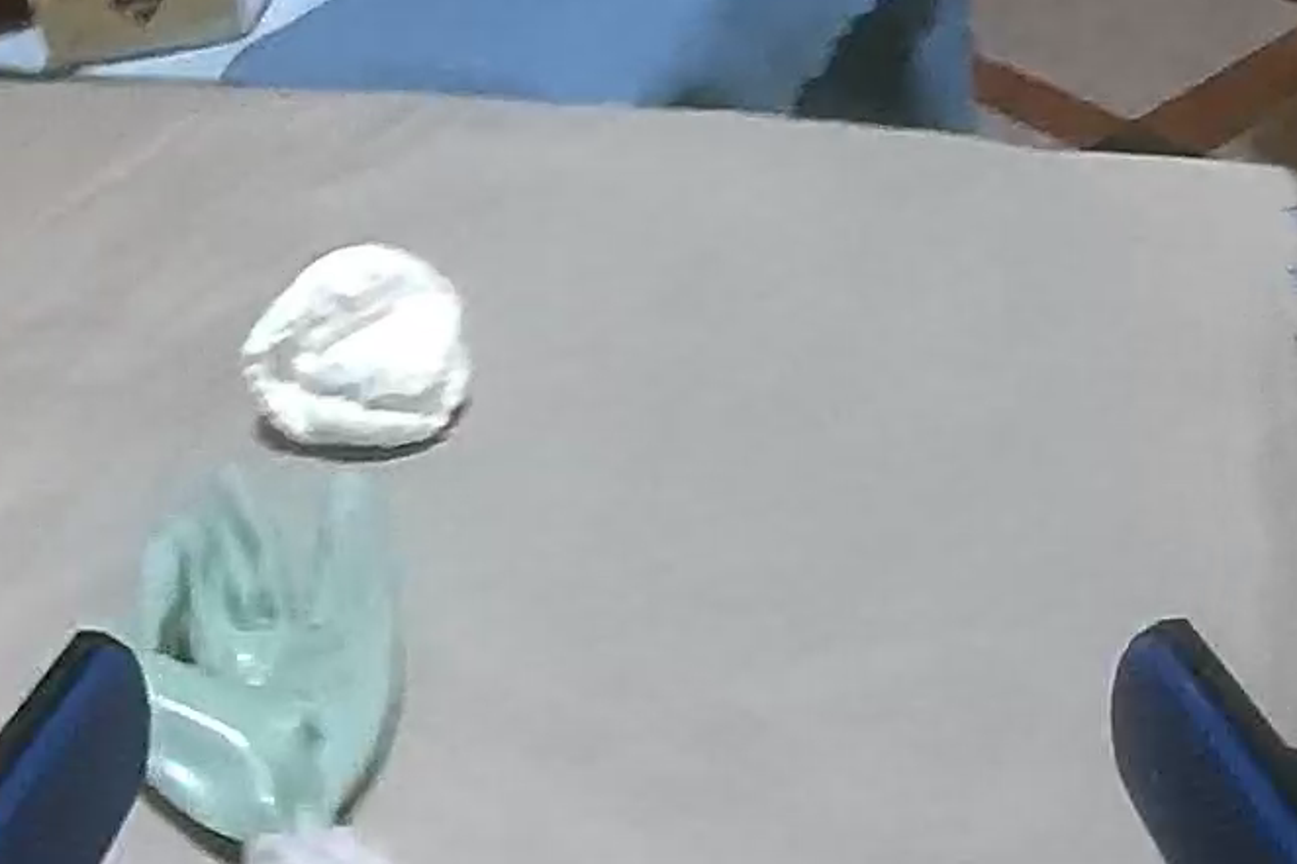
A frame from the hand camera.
### For horizontal centring in the photo, must the crumpled white paper ball at pixel (359,349) travel left or right?
right

### In the robot's view, is the crumpled white paper ball at pixel (359,349) wider than 100 mm?
no

### In the image, going from the pale green glove at pixel (271,647) to the crumpled white paper ball at pixel (359,349), is the direction up or down?
up

### Picture the camera frozen in place: which way must the pale green glove at pixel (271,647) move to reach the horizontal centre of the image?
right

